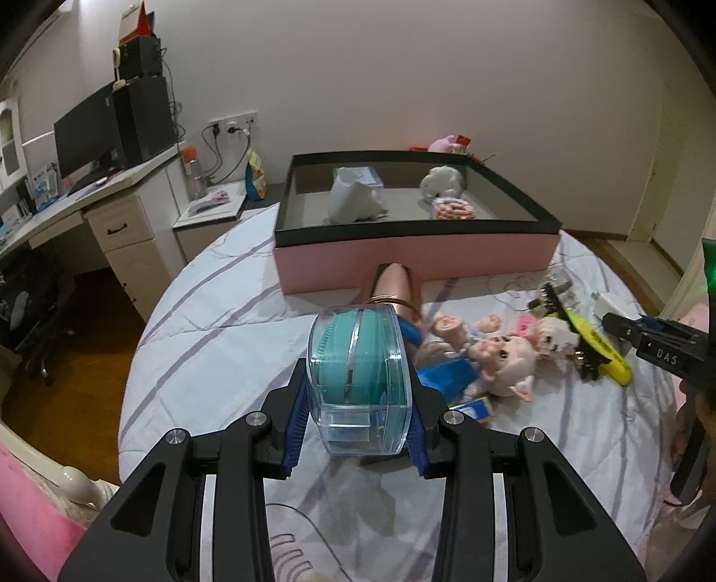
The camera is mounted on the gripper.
**Question:** From where this photo was taken, how far away is pixel (128, 317)? Say it as you would aloud.
**Answer:** One hundred thirteen centimetres.

**Question:** What is the Euclidean distance between pixel (128, 317) and pixel (560, 134)? Say it as you would aloud.
**Answer:** Two hundred eighty-three centimetres.

**Question:** What's the distance to pixel (429, 110) from the camera position? Say it as you would aloud.
**Answer:** One hundred ten centimetres.

**Question:** From where the camera stands, is pixel (560, 134) or pixel (440, 270) closer?
**Answer:** Pixel (440, 270).

**Question:** Estimate depth: pixel (136, 280). Say it as you would aloud.
**Answer:** Eighty-nine centimetres.

